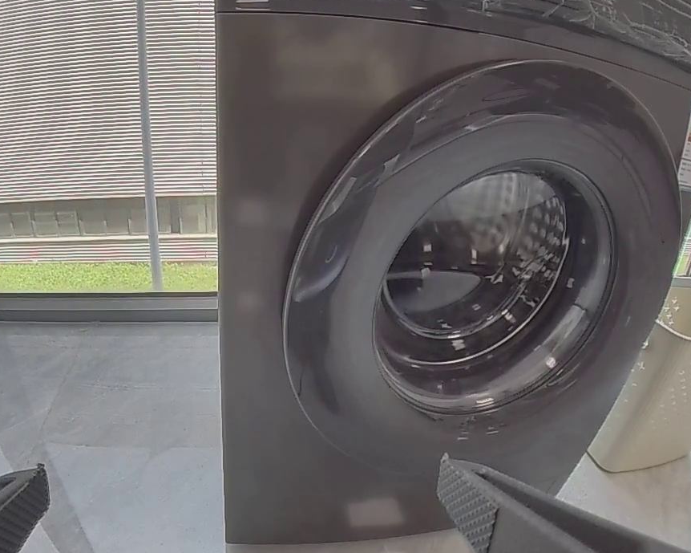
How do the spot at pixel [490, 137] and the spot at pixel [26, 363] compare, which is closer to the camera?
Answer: The spot at pixel [490, 137] is in front.
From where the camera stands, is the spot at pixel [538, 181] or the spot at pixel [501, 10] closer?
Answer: The spot at pixel [501, 10] is nearer.
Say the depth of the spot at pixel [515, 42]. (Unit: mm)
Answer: Around 325mm.
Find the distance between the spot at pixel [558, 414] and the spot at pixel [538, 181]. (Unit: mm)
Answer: Approximately 341mm.
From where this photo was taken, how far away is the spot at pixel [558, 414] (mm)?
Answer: Approximately 575mm.
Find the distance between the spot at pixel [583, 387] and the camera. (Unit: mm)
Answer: It's roughly 561mm from the lens.
